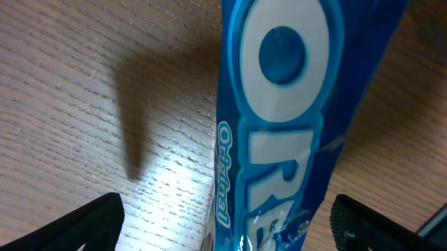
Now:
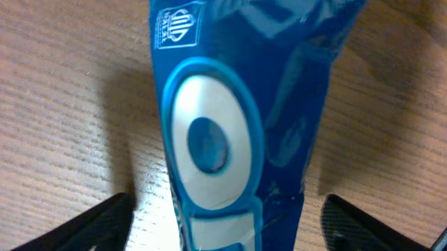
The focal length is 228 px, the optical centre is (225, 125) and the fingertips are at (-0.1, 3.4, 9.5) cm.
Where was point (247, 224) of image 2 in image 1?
[306, 142]
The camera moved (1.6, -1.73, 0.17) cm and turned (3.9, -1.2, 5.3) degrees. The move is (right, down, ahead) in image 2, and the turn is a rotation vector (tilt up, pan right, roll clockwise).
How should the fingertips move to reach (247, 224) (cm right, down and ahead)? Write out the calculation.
Match in image 1: (306, 142)
Lens distortion: small
Corrected for the turn = (306, 142) rotated by (-3.9, 1.2, -5.3) degrees = (314, 150)
Disparity in y = 150 - 224 = -74 px
Pixels from centre = 150 - 125 = 25 px
Depth = (focal length × move down - pixels from centre × move ahead) / disparity = (228 × (-1.73) - 25 × 0.17) / (-74) = (-394.44 - 4.25) / (-74) = -398.69 / (-74) = 5.4 cm
Right of the camera = (x - centre x) × depth / focal length = (247 - 225) × 5.4 / 228 = 0.5 cm
Down from the camera = (y - centre y) × depth / focal length = (224 - 125) × 5.4 / 228 = 2.3 cm
Offset = (right, down, depth) - fingertips = (0.5, 2.3, 5.4) - (-0.1, 3.4, 9.5) = (0.6, -1.1, -4.1) cm
Between the fingers? no
